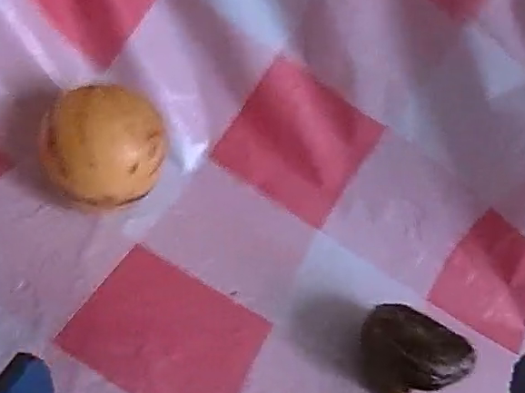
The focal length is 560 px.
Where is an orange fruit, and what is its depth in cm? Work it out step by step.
Location: (103, 143)
Opposite edges: (103, 83), (103, 209)
Size in the image = 209 - 83 = 126 px
Physical size ≈ 4.2 cm
Distance from the camera = focal length × physical size / size in the image = 560 × 4.2 / 126 = 18.7 cm
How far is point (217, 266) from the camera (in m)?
0.204
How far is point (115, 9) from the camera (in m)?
0.211
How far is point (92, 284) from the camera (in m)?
0.174
